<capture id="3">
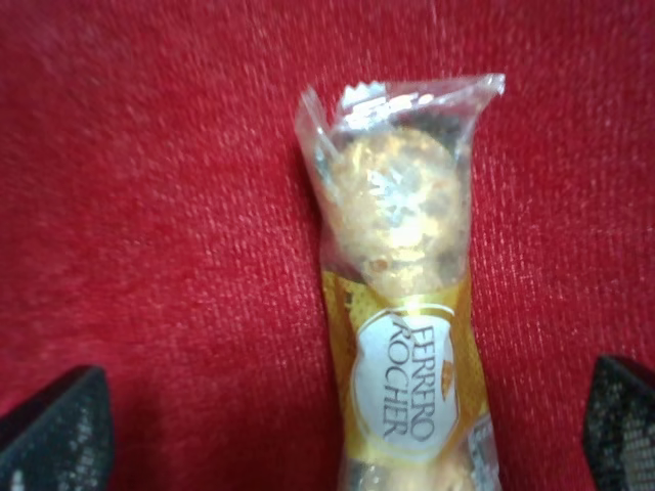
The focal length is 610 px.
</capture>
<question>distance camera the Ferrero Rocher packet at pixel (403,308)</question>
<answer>13.3 cm</answer>
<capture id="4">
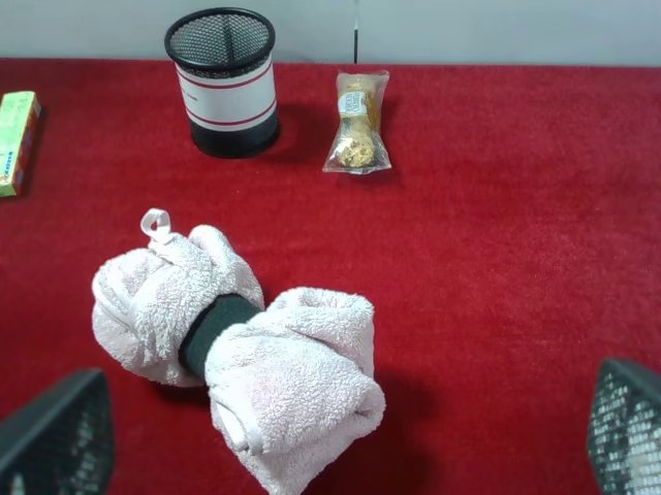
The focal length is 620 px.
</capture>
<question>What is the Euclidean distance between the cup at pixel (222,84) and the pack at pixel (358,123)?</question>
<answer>11.8 cm</answer>
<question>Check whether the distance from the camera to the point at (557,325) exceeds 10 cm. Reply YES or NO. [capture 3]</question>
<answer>YES</answer>
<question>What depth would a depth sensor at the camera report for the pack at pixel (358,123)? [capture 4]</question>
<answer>53.1 cm</answer>
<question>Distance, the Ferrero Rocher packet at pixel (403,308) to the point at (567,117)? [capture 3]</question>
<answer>7.3 cm</answer>
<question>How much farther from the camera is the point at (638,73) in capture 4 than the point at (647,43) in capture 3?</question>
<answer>47.0 cm</answer>
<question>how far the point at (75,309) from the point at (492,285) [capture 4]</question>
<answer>30.4 cm</answer>
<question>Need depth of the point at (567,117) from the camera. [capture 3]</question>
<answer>16.4 cm</answer>
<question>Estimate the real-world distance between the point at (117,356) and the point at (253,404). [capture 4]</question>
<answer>11.8 cm</answer>
